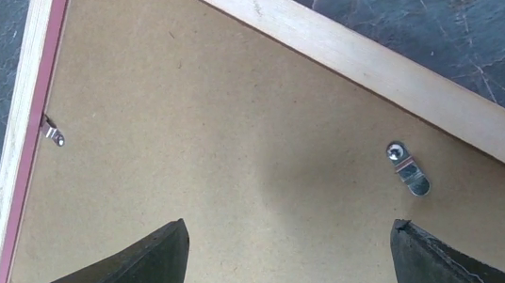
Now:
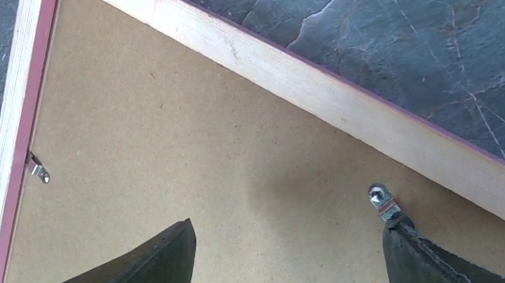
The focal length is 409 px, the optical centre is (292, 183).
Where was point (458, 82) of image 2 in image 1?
[466, 55]
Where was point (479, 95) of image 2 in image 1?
[485, 68]
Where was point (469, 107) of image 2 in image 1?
[476, 80]
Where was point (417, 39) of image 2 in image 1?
[427, 13]
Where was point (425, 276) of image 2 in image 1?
on the gripper
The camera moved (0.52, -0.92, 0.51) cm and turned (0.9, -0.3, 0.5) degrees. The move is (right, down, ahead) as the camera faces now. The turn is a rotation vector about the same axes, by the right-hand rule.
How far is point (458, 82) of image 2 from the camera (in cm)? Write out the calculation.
In image 1: (466, 55)
Lens distortion: small
Without the rotation = (466, 55) rotated by (-0.9, 0.3, -0.5) degrees = (467, 60)
Parallax in y = 60 - 82 = -22 px
Pixels from centre = 60 - 183 = -123 px
Depth = (focal length * move down - pixels from centre * move ahead) / parallax = (409 * (-0.92) - (-123) * 0.51) / (-22) = (-376.28 - (-62.73)) / (-22) = -313.55 / (-22) = 14.3 cm
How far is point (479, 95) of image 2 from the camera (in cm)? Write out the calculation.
In image 1: (485, 68)
Lens distortion: small
Without the rotation = (485, 68) rotated by (-0.9, 0.3, -0.5) degrees = (486, 73)
Parallax in y = 73 - 95 = -22 px
Pixels from centre = 73 - 183 = -110 px
Depth = (focal length * move down - pixels from centre * move ahead) / parallax = (409 * (-0.92) - (-110) * 0.51) / (-22) = (-376.28 - (-56.1)) / (-22) = -320.18 / (-22) = 14.6 cm
